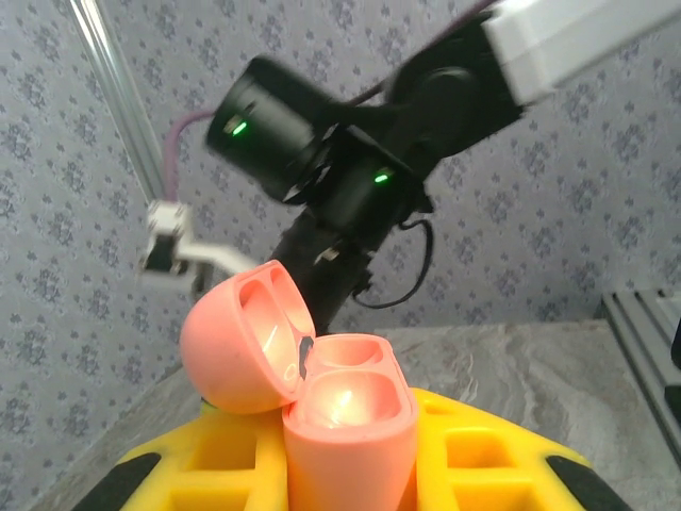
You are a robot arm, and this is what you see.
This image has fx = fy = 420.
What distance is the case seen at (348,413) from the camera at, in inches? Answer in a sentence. The case seen at (348,413) is at a depth of 2.6 inches.
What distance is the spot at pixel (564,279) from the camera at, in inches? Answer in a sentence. The spot at pixel (564,279) is at a depth of 25.3 inches.
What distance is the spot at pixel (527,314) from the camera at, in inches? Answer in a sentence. The spot at pixel (527,314) is at a depth of 26.9 inches.
